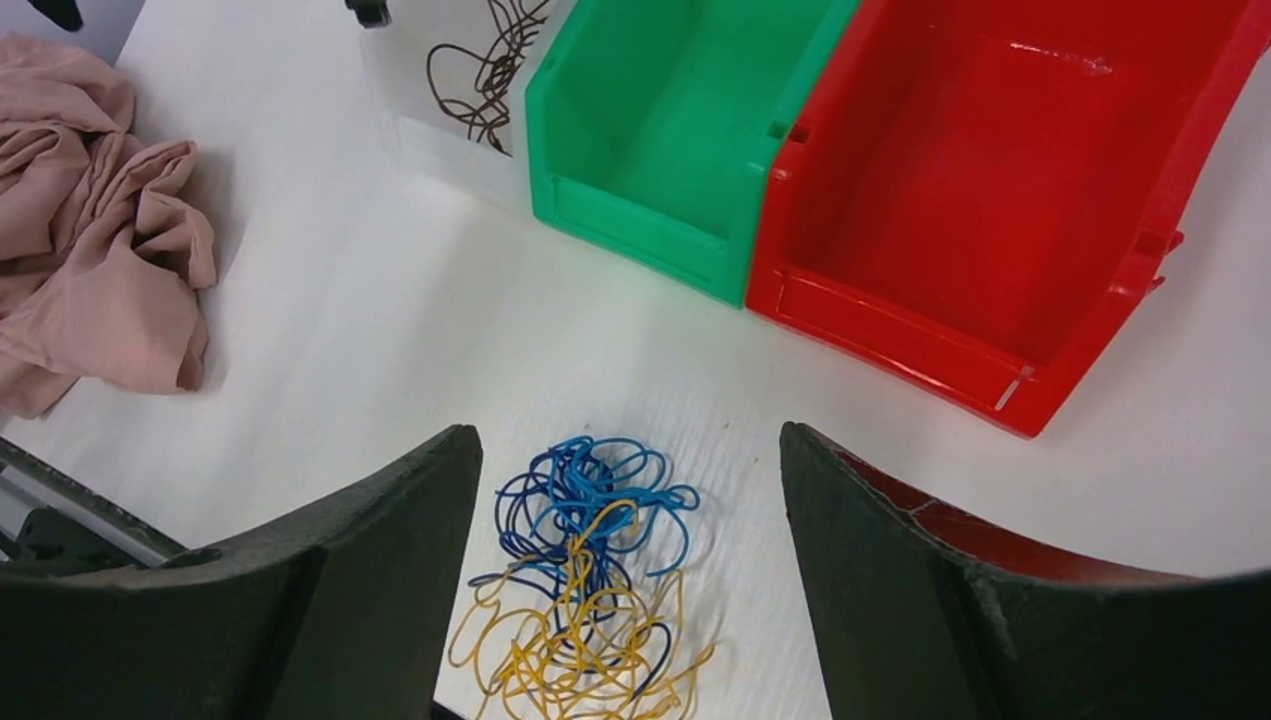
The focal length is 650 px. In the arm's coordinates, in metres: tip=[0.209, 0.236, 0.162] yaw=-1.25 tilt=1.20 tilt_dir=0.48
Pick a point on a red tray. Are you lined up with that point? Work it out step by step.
Red tray: at (994, 150)
Going straight down, the gripper lands at: (756, 491)
Error right in the picture ~ 0.114 m
Error up in the picture ~ 0.143 m
Picture right, in the arm's axes = (cos(yaw), sin(yaw)) = (cos(-1.25), sin(-1.25)) = (0.315, -0.949)
Picture up, in the arm's axes = (-sin(yaw), cos(yaw)) = (0.949, 0.315)
Move = error right * picture right + error up * picture up = 0.114 * (0.315, -0.949) + 0.143 * (0.949, 0.315) = (0.172, -0.063) m
Target = tip + move = (0.209, 0.236) + (0.172, -0.063) = (0.381, 0.173) m
Distance to move = sqrt(0.172**2 + (-0.063)**2) = 0.183 m
Lined up (within 0.02 m)? 0.183 >= 0.02, so no
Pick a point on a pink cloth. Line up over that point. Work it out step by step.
Pink cloth: at (108, 263)
Going straight down, the gripper lands at: (756, 491)
Error right in the picture ~ -0.393 m
Error up in the picture ~ 0.149 m
Picture right, in the arm's axes = (cos(yaw), sin(yaw)) = (cos(-1.25), sin(-1.25)) = (0.315, -0.949)
Picture up, in the arm's axes = (-sin(yaw), cos(yaw)) = (0.949, 0.315)
Move = error right * picture right + error up * picture up = -0.393 * (0.315, -0.949) + 0.149 * (0.949, 0.315) = (0.018, 0.420) m
Target = tip + move = (0.209, 0.236) + (0.018, 0.420) = (0.227, 0.656) m
Distance to move = sqrt(0.018**2 + 0.420**2) = 0.420 m
Lined up to begin with (within 0.02 m)? 0.420 >= 0.02, so no
